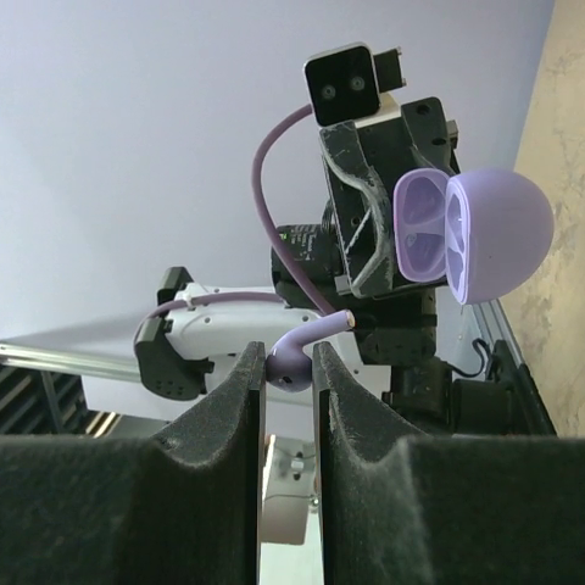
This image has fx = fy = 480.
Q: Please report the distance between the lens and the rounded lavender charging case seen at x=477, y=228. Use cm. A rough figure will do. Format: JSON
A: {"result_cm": 15}
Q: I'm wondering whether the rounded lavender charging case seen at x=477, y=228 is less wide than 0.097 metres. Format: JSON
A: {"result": true}
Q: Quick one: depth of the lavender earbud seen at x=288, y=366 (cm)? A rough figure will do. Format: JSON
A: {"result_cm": 14}
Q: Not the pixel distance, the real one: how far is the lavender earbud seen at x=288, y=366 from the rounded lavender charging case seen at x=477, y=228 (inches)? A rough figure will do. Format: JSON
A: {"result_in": 3}
